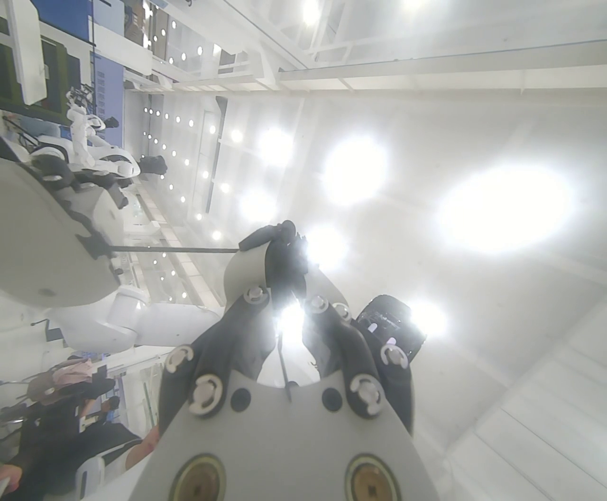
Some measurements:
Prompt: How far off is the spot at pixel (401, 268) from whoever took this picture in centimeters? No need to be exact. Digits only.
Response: 396

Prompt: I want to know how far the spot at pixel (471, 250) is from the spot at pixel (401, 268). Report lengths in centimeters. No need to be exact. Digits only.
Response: 107

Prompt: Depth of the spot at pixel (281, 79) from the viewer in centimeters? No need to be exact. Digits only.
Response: 492

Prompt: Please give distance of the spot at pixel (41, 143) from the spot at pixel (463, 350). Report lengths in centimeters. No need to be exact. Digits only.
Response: 583

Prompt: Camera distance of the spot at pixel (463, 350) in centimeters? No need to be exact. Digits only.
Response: 363

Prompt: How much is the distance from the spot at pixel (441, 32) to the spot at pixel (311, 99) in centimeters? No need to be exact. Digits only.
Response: 244

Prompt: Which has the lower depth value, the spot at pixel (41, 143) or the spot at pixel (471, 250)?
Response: spot at pixel (41, 143)

